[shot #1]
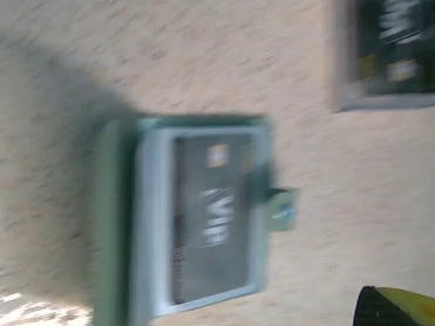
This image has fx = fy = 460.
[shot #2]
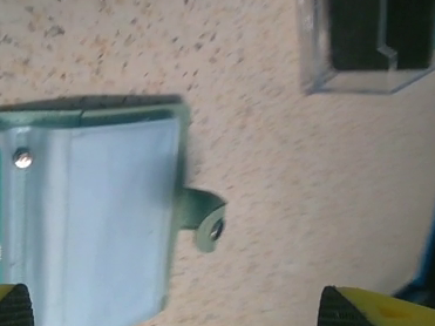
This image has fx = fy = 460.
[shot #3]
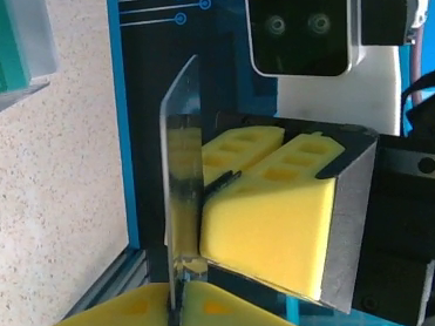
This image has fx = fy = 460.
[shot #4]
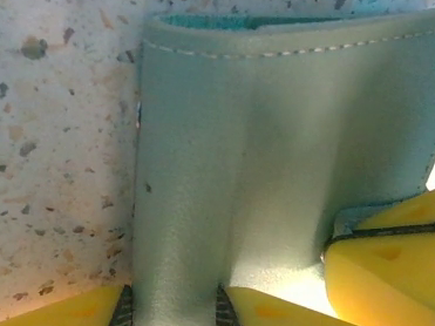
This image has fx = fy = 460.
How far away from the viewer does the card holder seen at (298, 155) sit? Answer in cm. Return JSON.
{"value_cm": 8.2}

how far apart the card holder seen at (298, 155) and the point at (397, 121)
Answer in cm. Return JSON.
{"value_cm": 2.6}

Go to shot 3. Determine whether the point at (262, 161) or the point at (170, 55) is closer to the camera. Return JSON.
{"value": "point at (262, 161)"}

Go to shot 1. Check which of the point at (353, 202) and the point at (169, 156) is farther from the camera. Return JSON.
{"value": "point at (353, 202)"}

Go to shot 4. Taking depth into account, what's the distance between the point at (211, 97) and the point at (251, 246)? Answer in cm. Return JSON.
{"value_cm": 3.4}

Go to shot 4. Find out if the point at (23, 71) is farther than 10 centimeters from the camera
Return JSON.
{"value": false}

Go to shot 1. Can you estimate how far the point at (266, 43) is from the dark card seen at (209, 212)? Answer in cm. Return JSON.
{"value_cm": 10.4}

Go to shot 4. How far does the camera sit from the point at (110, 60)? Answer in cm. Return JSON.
{"value_cm": 7.2}

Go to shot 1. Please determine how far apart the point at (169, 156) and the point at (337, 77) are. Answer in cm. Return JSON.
{"value_cm": 14.3}

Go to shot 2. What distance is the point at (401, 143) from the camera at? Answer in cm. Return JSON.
{"value_cm": 43.9}

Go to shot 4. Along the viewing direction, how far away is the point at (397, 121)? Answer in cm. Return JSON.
{"value_cm": 9.5}

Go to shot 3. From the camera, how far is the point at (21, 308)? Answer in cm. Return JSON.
{"value_cm": 39.7}

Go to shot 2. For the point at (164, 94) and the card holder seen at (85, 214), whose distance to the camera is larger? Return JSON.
{"value": "point at (164, 94)"}

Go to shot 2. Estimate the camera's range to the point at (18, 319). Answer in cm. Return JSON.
{"value_cm": 8.7}

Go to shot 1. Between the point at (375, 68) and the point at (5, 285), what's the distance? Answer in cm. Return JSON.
{"value_cm": 24.7}

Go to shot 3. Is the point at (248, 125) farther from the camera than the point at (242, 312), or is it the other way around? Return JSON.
{"value": "point at (248, 125)"}

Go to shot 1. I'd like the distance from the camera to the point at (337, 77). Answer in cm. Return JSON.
{"value_cm": 30.6}

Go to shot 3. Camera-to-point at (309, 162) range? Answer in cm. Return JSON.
{"value_cm": 14.3}

